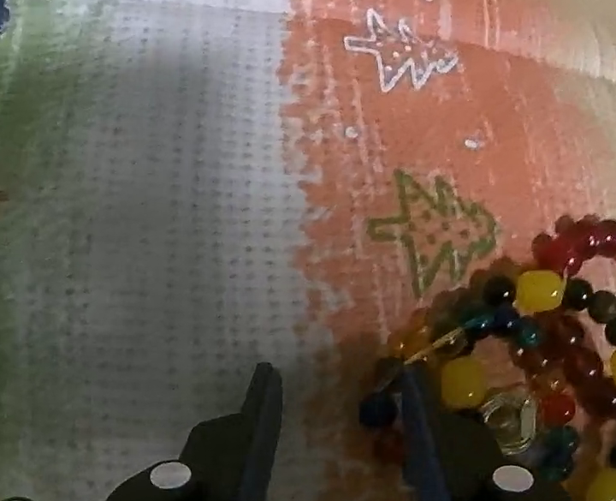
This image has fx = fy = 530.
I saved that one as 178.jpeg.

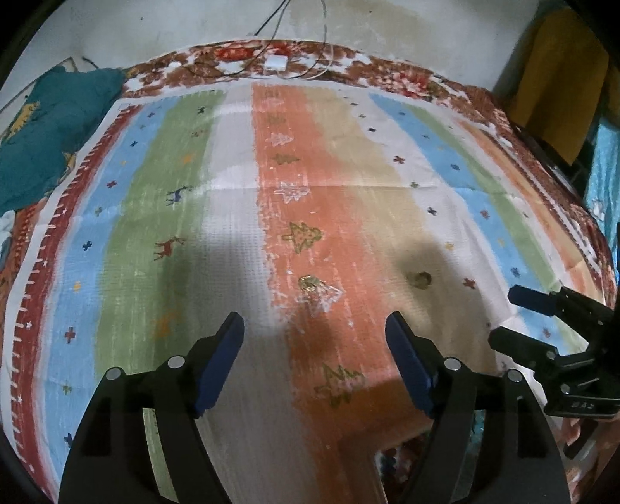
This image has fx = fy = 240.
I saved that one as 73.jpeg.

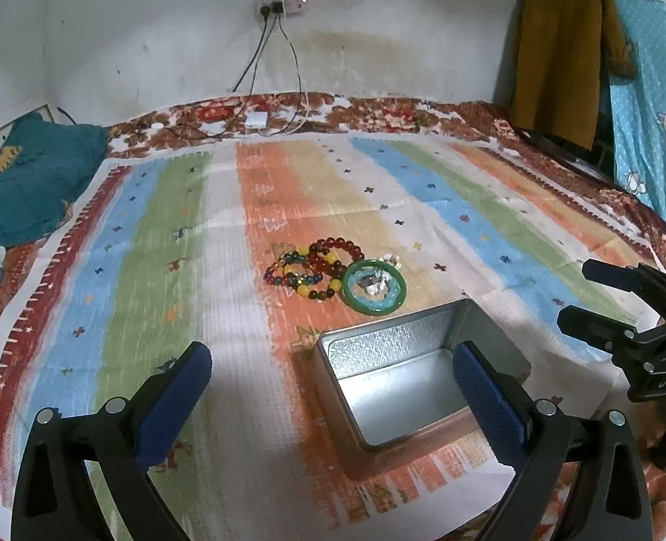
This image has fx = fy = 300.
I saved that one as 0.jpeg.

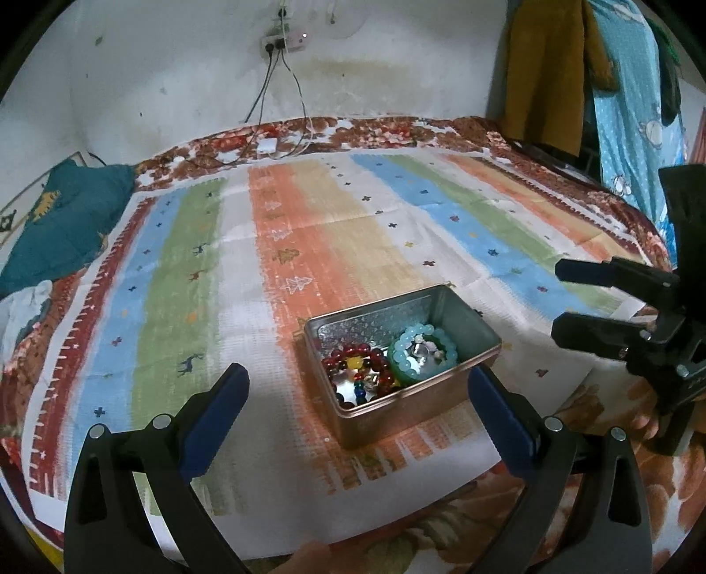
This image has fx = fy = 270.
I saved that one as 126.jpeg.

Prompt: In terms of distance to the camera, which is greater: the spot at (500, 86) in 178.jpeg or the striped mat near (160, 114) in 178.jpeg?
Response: spot at (500, 86) in 178.jpeg

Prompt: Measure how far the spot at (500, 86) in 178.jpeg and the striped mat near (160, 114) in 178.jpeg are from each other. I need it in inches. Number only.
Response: 4.8

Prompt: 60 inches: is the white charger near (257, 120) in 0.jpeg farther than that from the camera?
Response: No

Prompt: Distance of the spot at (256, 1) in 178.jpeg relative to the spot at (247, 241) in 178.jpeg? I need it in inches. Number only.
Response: 3.5

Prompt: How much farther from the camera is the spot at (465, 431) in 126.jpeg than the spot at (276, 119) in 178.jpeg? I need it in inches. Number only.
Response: 1.9

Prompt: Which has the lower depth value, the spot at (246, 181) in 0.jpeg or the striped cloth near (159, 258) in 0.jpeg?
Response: striped cloth near (159, 258) in 0.jpeg

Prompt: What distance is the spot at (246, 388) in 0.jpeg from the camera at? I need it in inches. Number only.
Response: 9.1

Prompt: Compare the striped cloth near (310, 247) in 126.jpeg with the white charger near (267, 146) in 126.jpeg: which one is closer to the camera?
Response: striped cloth

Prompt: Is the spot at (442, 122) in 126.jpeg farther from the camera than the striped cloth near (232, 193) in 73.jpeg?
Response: Yes

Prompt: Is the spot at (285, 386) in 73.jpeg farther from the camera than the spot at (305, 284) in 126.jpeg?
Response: No

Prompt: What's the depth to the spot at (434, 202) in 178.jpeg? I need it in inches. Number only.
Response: 6.1

